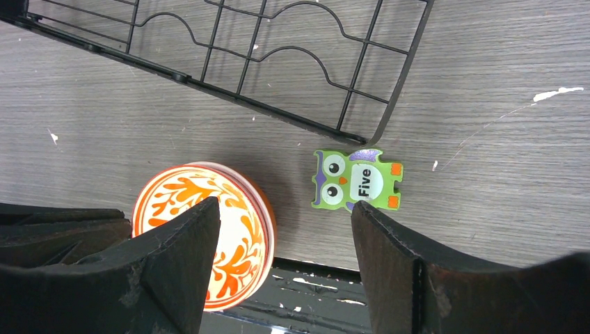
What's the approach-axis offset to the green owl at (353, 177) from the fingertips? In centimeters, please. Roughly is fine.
Approx. 6 cm.
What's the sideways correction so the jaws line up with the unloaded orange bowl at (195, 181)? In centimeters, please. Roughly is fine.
It comes to 7 cm left.
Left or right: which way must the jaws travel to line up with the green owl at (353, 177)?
Right!
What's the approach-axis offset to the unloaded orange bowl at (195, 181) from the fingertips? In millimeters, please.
66 mm from the fingertips.
